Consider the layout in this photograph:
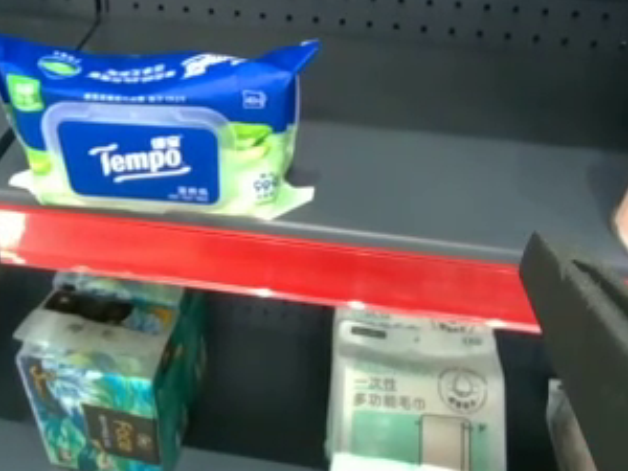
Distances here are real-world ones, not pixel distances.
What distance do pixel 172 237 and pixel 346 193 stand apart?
0.391 ft

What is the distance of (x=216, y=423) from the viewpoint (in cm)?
77.2

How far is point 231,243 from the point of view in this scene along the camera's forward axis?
424 mm

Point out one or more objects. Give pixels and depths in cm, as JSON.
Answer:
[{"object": "teal box", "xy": [105, 382], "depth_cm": 58.1}]

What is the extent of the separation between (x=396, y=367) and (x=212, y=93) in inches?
17.96

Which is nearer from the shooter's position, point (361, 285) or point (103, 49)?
point (361, 285)

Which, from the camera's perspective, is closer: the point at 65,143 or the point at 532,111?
the point at 65,143

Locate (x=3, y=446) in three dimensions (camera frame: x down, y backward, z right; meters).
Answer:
(0.227, -0.694, -0.332)

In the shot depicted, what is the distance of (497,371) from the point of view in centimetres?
75.6

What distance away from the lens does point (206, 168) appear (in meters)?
0.399

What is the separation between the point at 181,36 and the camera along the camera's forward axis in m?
0.625

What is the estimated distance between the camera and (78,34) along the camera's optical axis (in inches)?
24.38

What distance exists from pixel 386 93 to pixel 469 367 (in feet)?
1.073

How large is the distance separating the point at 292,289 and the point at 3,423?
472 mm

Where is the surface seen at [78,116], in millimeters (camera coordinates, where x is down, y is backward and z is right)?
(-67, -380, -132)

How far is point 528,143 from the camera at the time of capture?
0.538m

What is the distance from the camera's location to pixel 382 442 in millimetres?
696
